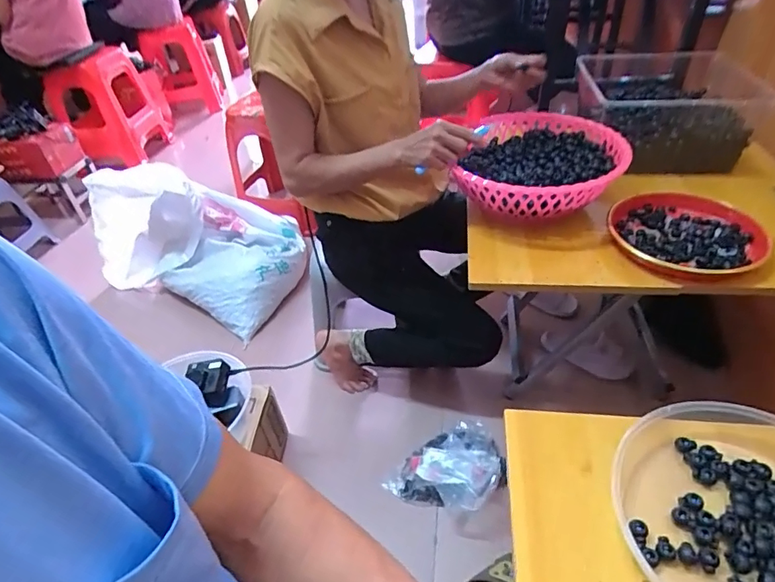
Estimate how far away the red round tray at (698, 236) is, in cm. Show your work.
Edges: (606, 220), (771, 253)
True size ≈ 25.8 cm
Size in the image = √((771 − 606)² + (253 − 220)²) = 168 px
Focal length ≈ 480 px
Depth = focal length × true size ÷ size in the image = 480 × 25.8 ÷ 168 = 73.7 cm
